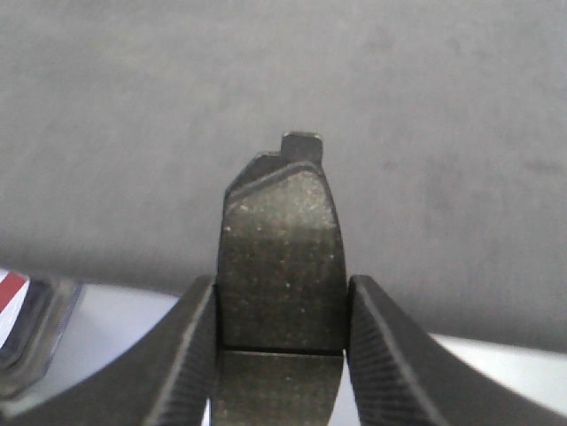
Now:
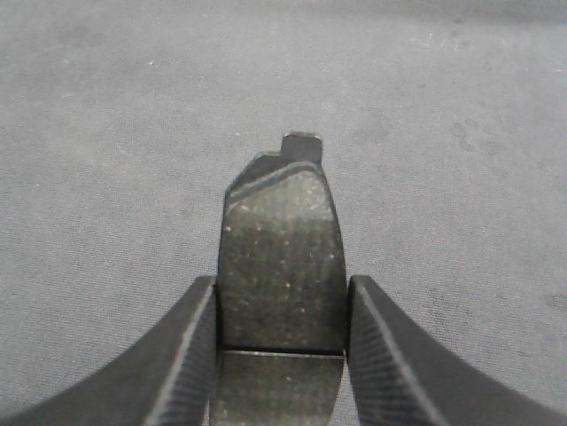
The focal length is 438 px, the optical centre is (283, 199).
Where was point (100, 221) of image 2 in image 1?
[149, 113]
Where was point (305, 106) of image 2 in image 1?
[319, 27]
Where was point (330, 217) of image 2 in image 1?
moved
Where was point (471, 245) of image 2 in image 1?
[462, 128]
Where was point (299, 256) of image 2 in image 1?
moved
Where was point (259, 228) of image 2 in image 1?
moved
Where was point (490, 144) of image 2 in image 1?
[480, 54]
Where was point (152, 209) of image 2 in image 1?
[192, 104]
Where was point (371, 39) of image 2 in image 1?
out of view
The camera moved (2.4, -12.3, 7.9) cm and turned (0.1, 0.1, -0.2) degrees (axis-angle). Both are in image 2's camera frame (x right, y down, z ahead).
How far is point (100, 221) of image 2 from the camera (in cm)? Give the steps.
Match in image 1: (149, 113)
Lens distortion: small
Corrected for the turn = (149, 113) rotated by (-0.1, -0.1, 0.2) degrees = (149, 113)
Disparity in y = 113 - 221 = -108 px
Pixels from centre = 113 - 199 = -86 px
Depth = (focal length × move down - pixels from centre × move ahead) / disparity = (438 × (-12.3) - (-86) × 7.9) / (-108) = (-5387.4 - (-679.4)) / (-108) = -4708 / (-108) = 43.6 cm
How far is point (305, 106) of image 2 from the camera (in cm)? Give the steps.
Match in image 1: (319, 27)
Lens distortion: small
Corrected for the turn = (319, 27) rotated by (-0.1, -0.1, 0.2) degrees = (319, 28)
Disparity in y = 28 - 106 = -78 px
Pixels from centre = 28 - 199 = -171 px
Depth = (focal length × move down - pixels from centre × move ahead) / disparity = (438 × (-12.3) - (-171) × 7.9) / (-78) = (-5387.4 - (-1350.9)) / (-78) = -4036.5 / (-78) = 51.8 cm
